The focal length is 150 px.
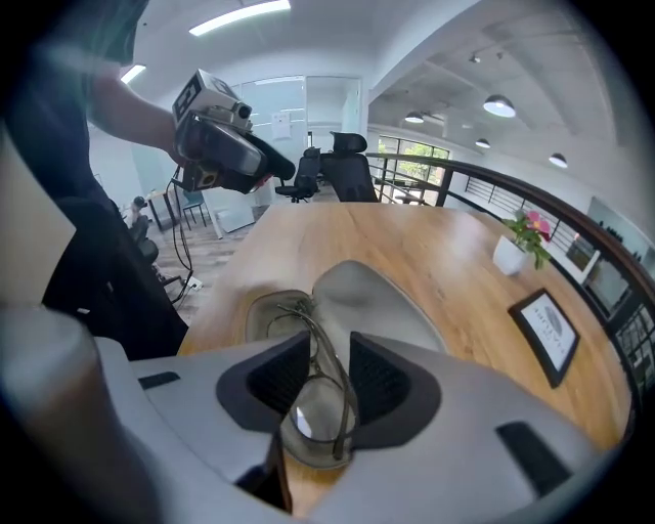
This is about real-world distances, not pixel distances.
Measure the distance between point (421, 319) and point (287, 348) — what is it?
4.61 inches

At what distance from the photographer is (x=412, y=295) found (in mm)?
204

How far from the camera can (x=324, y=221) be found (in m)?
0.40

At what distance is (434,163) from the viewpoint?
39.50 inches

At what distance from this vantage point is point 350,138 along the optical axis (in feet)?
3.20

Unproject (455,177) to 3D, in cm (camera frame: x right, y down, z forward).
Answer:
(481.5, -311.7, 449.8)

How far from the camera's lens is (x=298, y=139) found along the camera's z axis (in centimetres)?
229.9

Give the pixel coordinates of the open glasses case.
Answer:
(373, 297)

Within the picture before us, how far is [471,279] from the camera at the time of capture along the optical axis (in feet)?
0.73

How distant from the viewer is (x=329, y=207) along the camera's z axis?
1.579 feet

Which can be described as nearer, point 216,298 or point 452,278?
point 216,298

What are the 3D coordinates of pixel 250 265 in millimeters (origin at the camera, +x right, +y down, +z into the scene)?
(-140, 11, 256)

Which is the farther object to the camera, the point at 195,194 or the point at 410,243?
the point at 195,194

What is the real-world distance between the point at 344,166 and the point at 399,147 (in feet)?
17.08

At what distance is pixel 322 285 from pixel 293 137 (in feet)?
10.11

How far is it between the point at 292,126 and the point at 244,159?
120.71 inches

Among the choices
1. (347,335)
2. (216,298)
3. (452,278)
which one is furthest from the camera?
(452,278)

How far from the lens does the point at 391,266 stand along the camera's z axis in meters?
0.25
